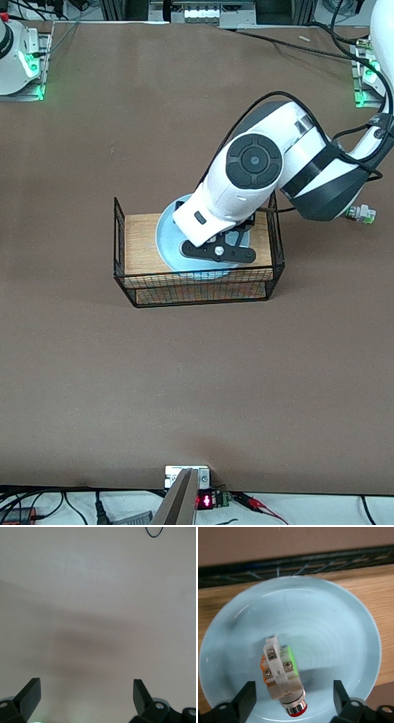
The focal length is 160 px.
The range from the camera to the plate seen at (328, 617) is 0.175m.
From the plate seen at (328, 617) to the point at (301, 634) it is 0.036m.
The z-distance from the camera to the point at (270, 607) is 0.160m.
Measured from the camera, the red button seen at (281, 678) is 0.141m away.
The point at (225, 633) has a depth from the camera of 0.154m.
